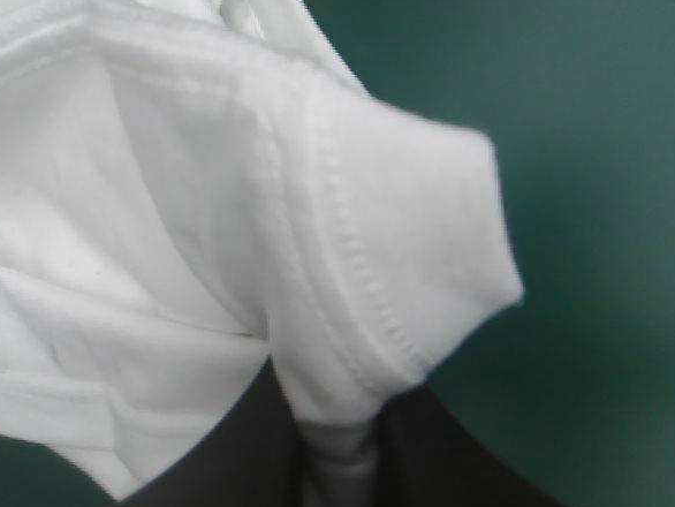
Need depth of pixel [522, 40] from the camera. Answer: 5.4 in
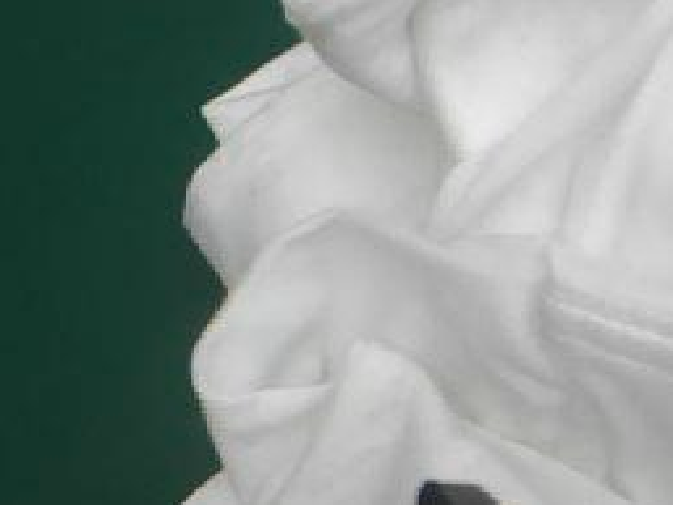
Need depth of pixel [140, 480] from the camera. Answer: 11.5 in
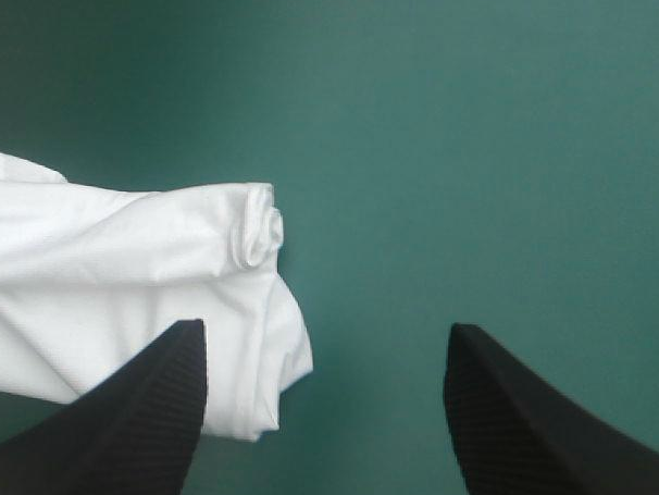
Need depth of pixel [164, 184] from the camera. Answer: 13.4 in
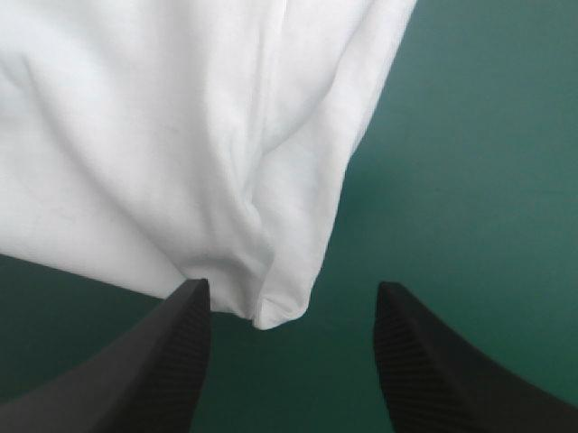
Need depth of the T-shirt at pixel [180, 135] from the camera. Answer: 5.7 in
